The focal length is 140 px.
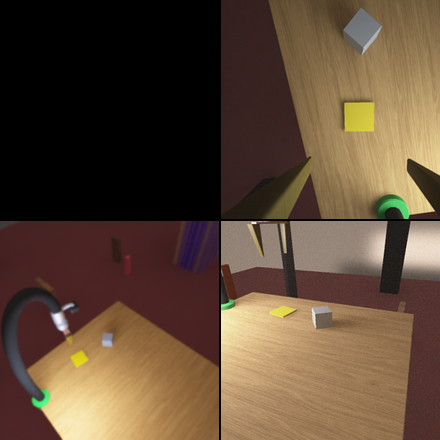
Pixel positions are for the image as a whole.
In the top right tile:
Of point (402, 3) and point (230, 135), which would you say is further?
point (230, 135)

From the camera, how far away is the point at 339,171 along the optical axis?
389 millimetres

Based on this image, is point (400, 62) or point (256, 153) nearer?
point (400, 62)

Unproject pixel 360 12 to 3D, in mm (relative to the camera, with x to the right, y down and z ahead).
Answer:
(64, -203, 279)

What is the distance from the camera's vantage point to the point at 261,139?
56.52 inches

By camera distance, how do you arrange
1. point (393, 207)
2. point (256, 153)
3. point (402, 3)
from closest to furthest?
point (402, 3) → point (393, 207) → point (256, 153)

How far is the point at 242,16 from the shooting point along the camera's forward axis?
131.5 centimetres

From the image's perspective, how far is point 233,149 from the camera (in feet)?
4.90

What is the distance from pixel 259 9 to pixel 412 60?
4.873 ft

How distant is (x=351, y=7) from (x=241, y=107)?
1.44 metres

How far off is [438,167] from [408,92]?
0.744 feet

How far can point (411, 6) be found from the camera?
0.31 metres

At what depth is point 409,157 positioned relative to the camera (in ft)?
1.16

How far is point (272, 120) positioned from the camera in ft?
4.57

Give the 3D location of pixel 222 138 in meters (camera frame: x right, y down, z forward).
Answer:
(-1.080, 0.293, 1.496)

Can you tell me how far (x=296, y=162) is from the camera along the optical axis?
1410 mm

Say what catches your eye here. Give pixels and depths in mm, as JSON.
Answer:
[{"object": "tile", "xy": [359, 116], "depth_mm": 355}, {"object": "cube", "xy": [361, 31], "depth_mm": 282}]

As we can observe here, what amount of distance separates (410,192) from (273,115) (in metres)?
1.29
